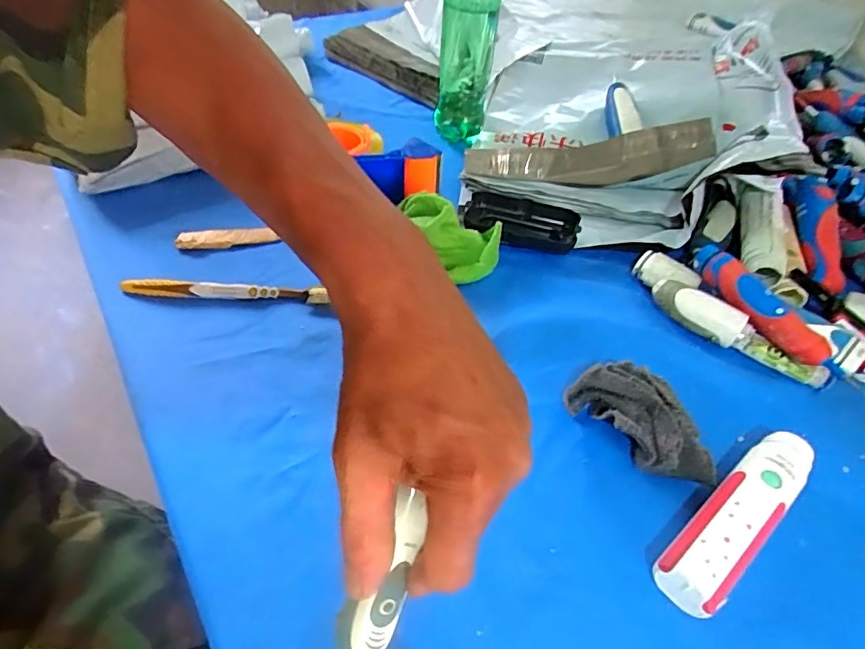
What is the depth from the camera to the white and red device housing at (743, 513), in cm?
32.1
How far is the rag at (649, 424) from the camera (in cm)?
36.1
